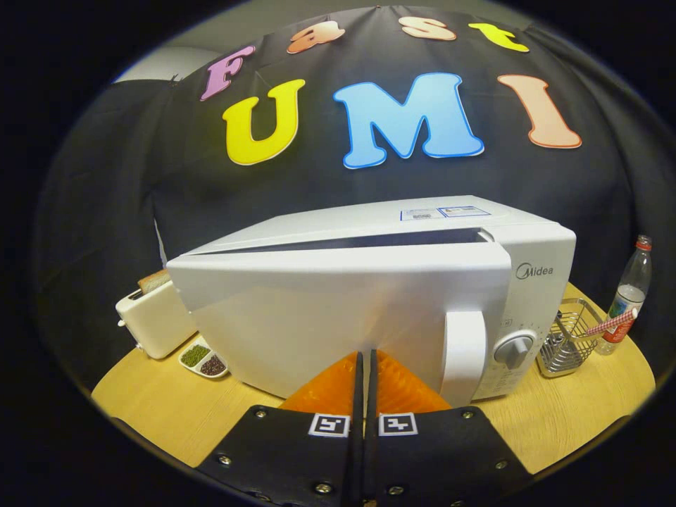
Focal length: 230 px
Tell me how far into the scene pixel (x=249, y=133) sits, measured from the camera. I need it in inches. I'd say 23.2 in.
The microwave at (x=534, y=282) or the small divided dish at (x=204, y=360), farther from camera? The small divided dish is deeper.
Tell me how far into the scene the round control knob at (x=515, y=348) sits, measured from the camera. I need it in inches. It's roughly 5.1 in from the lens.
